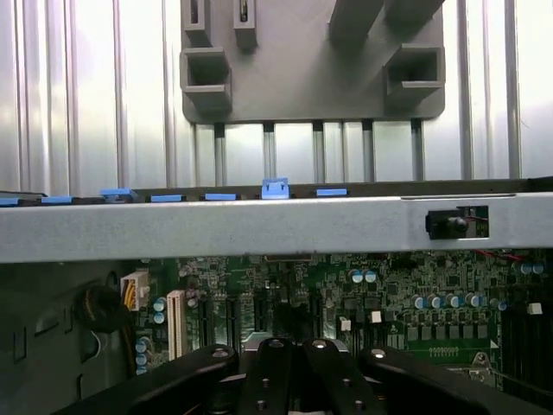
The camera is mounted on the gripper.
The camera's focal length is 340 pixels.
Camera distance of point x=521, y=67 (millimeters)? Answer in a sentence.
Answer:
I'd say 276 millimeters.
In terms of distance from the camera, does point x=393, y=105 exceed point x=261, y=389?
Answer:
yes
In three-dimensional space, how far apart are point x=443, y=101 and point x=369, y=28 (millimeters)? Tell me briefly.
Answer:
Roughly 83 millimeters.
So how far is point x=261, y=389 from point x=393, y=105 (millimeters)? Answer in a sentence.
Answer:
The distance is about 246 millimeters.
How far back from the lens is point x=522, y=329 (millimeters)? Tell me briefly.
Answer:
Depth: 248 millimeters.
Need depth of point x=369, y=28 from the camera. In millimeters, please. Answer in a sentence.
Answer:
That's 256 millimeters.
So how far is point x=53, y=95 from point x=521, y=67 (millimeters)? Tell me briefly.
Answer:
~382 millimeters
What's the depth of point x=443, y=101 in this frame (millimeters)? Answer in a sentence.
Answer:
It's about 272 millimeters away.
